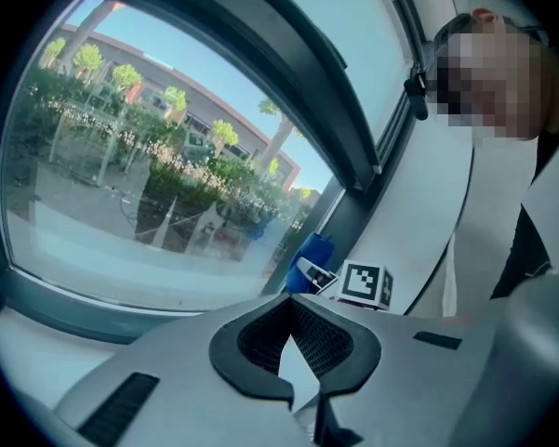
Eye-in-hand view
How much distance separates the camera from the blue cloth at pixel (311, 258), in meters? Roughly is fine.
about 0.31 m
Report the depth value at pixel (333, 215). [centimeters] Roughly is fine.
about 48 cm
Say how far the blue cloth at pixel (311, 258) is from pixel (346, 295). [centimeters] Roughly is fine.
about 13 cm
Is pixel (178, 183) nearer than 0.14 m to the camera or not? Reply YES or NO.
NO
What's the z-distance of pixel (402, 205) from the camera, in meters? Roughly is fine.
about 0.35 m
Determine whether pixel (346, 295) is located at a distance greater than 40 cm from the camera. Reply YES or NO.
NO
